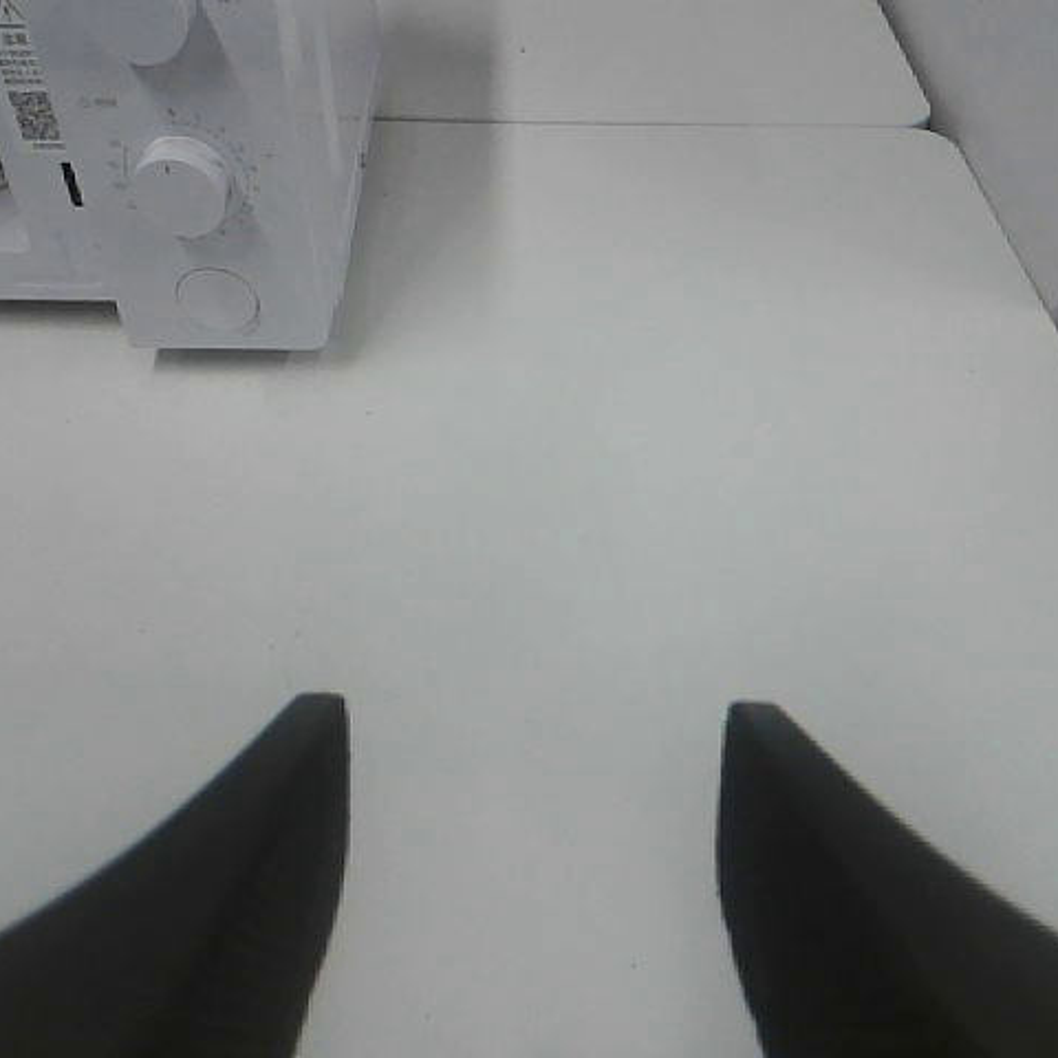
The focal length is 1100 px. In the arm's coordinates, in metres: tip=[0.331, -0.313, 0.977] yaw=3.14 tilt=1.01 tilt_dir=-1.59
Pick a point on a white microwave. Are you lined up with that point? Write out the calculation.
White microwave: pixel (148, 155)
Going straight down, the gripper lands: below the picture
Gap right in the picture ~ -0.139 m
Gap up in the picture ~ 0.313 m
Picture right, in the arm's axes = (cos(yaw), sin(yaw)) = (cos(3.14), sin(3.14)) = (-1.000, 0.002)
Picture up, in the arm's axes = (-sin(yaw), cos(yaw)) = (-0.002, -1.000)
Move = gap right * picture right + gap up * picture up = -0.139 * (-1.000, 0.002) + 0.313 * (-0.002, -1.000) = (0.138, -0.313) m
Target = tip + move = (0.331, -0.313) + (0.138, -0.313) = (0.469, -0.626) m
Length of the move = sqrt(0.138**2 + (-0.313)**2) = 0.342 m
Lined up (within 0.02 m)? 0.342 >= 0.02, so no
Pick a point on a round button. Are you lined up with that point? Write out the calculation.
Round button: pixel (217, 298)
Going straight down, the gripper lands: below the picture
Gap right in the picture ~ -0.127 m
Gap up in the picture ~ 0.313 m
Picture right, in the arm's axes = (cos(yaw), sin(yaw)) = (cos(3.14), sin(3.14)) = (-1.000, 0.002)
Picture up, in the arm's axes = (-sin(yaw), cos(yaw)) = (-0.002, -1.000)
Move = gap right * picture right + gap up * picture up = -0.127 * (-1.000, 0.002) + 0.313 * (-0.002, -1.000) = (0.126, -0.313) m
Target = tip + move = (0.331, -0.313) + (0.126, -0.313) = (0.457, -0.626) m
Length of the move = sqrt(0.126**2 + (-0.313)**2) = 0.337 m
Lined up (within 0.02 m)? 0.337 >= 0.02, so no
